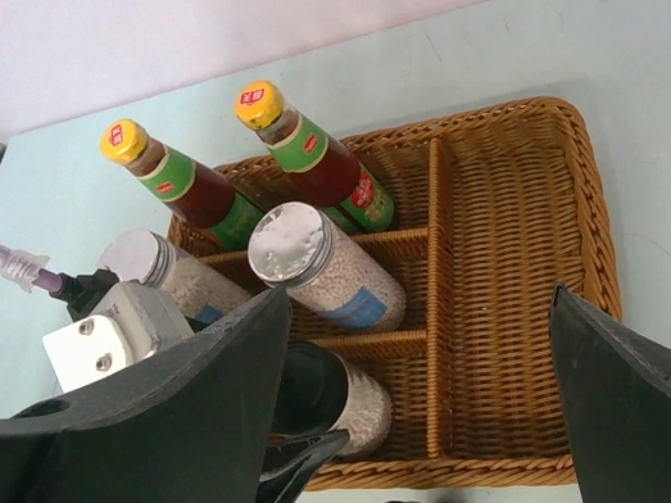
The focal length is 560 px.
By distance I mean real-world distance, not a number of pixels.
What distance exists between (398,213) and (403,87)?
157 millimetres

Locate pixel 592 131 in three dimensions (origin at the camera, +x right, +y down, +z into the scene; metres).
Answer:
(0.228, -0.107, 0.462)

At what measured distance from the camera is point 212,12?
654 millimetres

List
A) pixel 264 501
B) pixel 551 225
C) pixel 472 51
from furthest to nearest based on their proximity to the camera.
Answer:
pixel 472 51 > pixel 551 225 > pixel 264 501

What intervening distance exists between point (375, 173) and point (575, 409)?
0.43 m

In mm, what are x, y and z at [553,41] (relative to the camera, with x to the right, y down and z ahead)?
(217, -209, 519)

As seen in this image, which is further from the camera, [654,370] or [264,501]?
[264,501]

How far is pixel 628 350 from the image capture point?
0.09 meters

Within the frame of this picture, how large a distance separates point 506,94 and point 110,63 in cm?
50.9

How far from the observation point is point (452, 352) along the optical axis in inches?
16.74

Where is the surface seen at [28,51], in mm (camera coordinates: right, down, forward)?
(-376, -249, 745)

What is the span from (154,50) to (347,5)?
25.5 centimetres

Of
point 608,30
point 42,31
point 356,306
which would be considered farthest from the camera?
point 42,31

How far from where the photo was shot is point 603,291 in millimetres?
349

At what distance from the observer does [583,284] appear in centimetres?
39.9

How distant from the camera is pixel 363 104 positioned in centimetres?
60.5

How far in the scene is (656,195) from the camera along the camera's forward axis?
1.355 feet

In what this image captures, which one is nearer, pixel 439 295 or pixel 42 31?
pixel 439 295

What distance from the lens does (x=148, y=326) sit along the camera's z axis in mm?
228

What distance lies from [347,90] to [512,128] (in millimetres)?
233

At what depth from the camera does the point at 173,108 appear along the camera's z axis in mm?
759

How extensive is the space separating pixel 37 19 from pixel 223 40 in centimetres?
21.0
